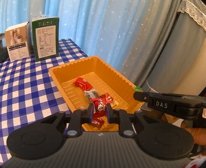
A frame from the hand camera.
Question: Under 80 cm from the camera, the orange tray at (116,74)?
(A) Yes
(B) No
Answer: A

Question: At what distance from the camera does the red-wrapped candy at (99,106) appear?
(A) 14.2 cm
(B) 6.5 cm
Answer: A

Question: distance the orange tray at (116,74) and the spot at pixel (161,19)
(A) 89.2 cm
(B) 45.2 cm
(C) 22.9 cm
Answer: A

